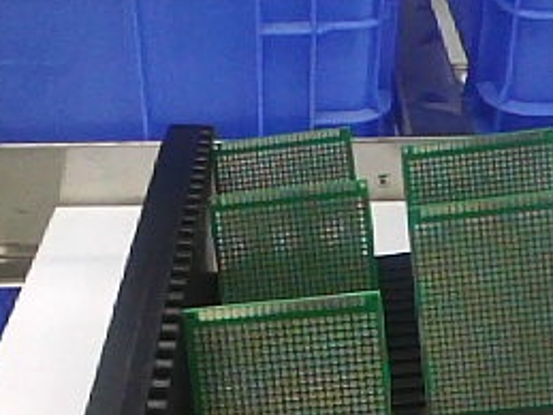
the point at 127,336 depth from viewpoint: 29.8 cm
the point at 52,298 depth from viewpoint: 50.5 cm
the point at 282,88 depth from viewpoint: 58.0 cm
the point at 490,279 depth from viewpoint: 36.3 cm
